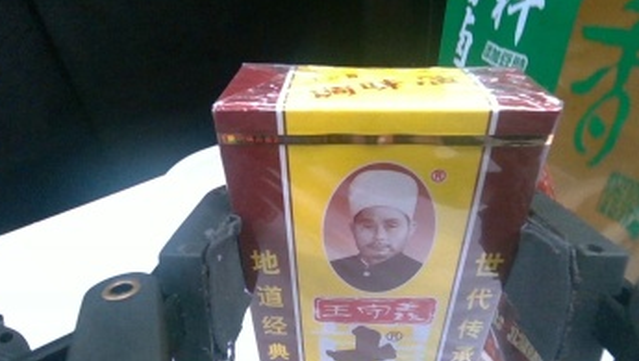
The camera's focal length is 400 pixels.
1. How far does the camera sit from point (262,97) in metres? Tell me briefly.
Approximately 0.077 m.
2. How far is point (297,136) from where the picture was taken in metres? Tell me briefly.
Close to 0.075 m.
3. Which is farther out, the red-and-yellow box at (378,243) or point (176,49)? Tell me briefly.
My answer is point (176,49).
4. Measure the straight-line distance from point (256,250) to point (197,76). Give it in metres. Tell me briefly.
Close to 1.121 m.
